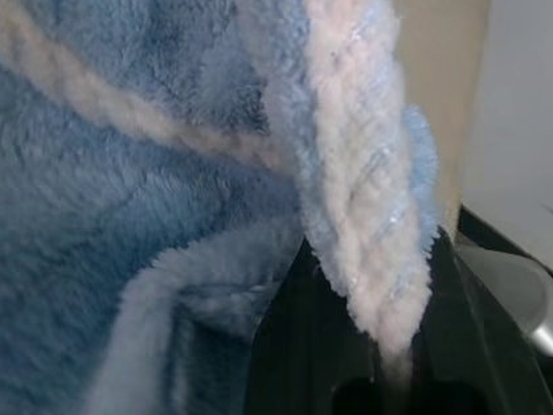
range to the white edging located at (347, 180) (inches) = 2.5
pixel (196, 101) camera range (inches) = 3.7
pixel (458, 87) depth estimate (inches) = 9.8
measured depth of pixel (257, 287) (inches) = 3.1
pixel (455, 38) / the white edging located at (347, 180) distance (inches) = 9.3
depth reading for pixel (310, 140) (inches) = 2.5
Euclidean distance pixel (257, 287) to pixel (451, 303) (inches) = 1.1
